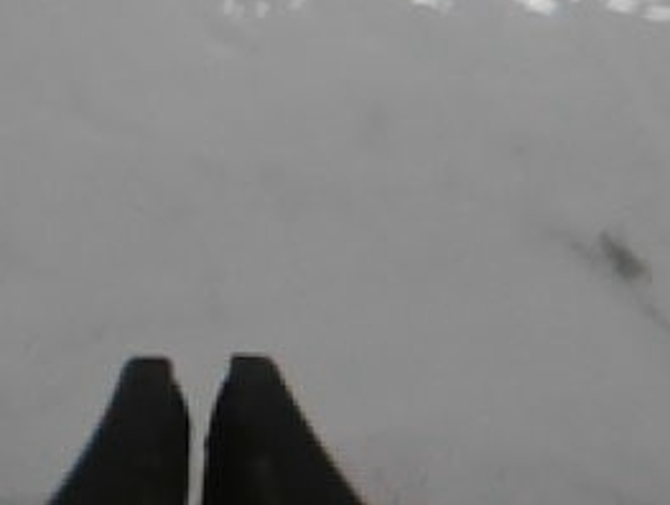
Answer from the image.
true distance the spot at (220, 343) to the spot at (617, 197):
8.1 cm.
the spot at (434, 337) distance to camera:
24.1 cm.
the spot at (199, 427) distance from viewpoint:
21.2 cm.
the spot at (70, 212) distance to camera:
23.8 cm.
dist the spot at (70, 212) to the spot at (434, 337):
7.2 cm.
